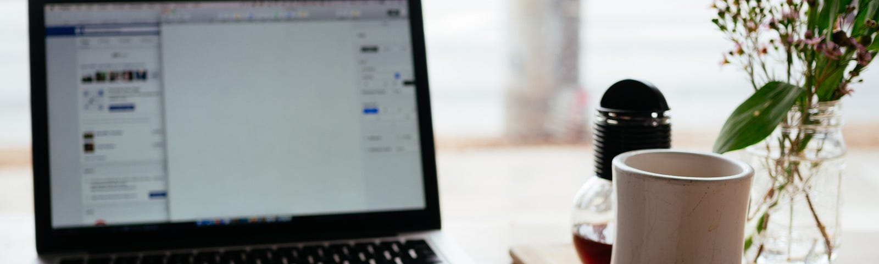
distance from the green leaf near column 757, row 116 to the black screw lid near column 629, row 122 is roughly 3.4 in
The distance between the lens and the mug rim near column 638, row 171 is 25.3 in.
In this image, the depth of the black screw lid near column 629, row 122 is roughly 29.5 in.
